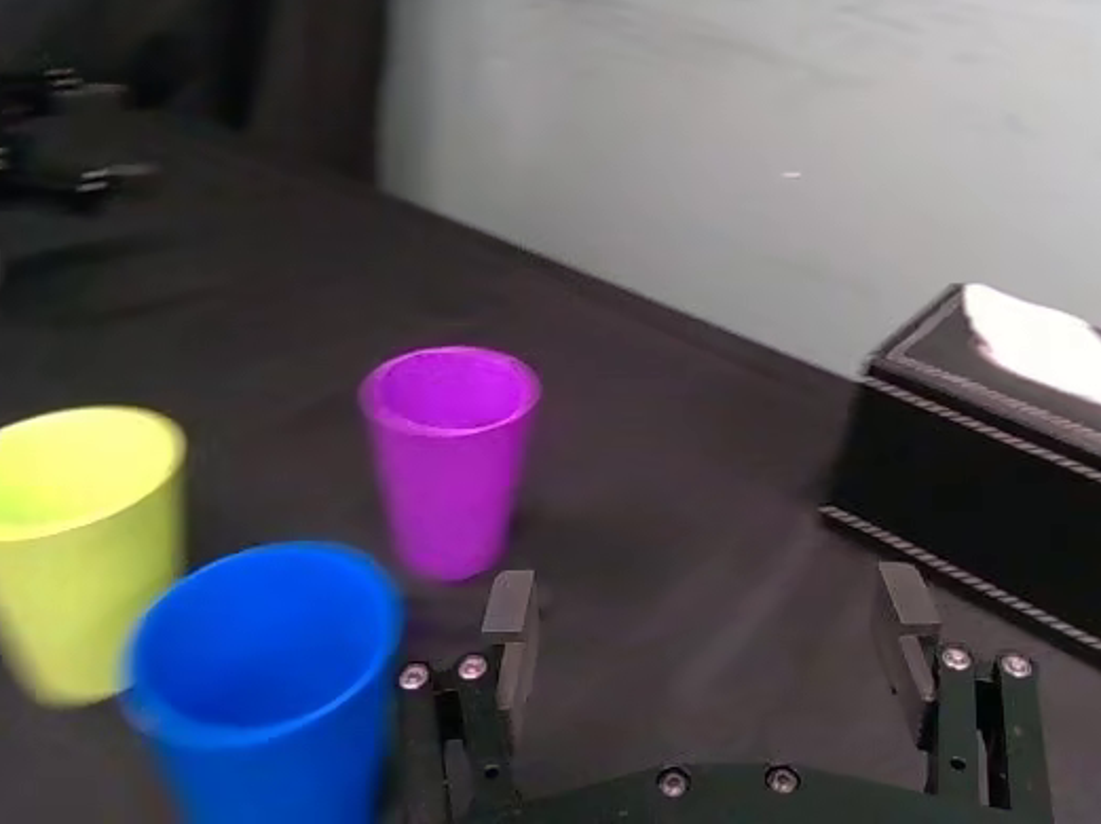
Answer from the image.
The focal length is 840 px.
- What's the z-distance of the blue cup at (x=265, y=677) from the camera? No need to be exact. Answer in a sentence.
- From the viewpoint of this photo, the blue cup at (x=265, y=677) is 249 mm away.
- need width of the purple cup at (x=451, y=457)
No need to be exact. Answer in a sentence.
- Width-wise, the purple cup at (x=451, y=457) comes in at 60 mm.
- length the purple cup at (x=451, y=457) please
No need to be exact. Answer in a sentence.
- Tip to tip, the purple cup at (x=451, y=457) measures about 96 mm.
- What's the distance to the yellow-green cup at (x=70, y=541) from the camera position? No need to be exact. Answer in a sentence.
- In camera coordinates, the yellow-green cup at (x=70, y=541) has a depth of 236 mm.
